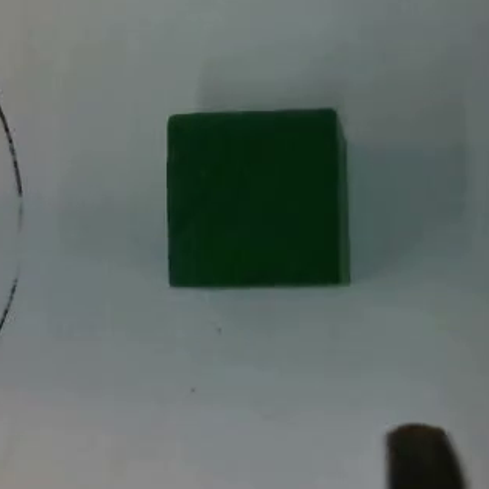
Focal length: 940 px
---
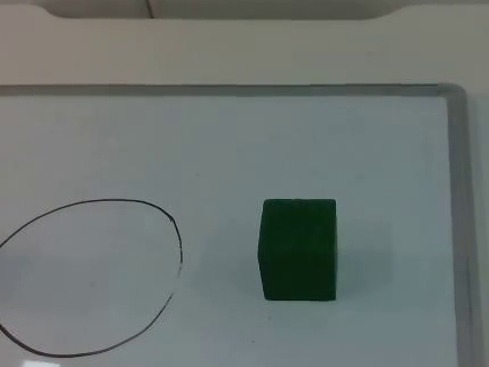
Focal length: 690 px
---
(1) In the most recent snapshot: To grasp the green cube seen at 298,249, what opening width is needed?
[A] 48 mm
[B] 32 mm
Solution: [A] 48 mm
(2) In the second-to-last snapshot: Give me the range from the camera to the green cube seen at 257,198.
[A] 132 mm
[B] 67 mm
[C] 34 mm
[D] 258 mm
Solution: [D] 258 mm
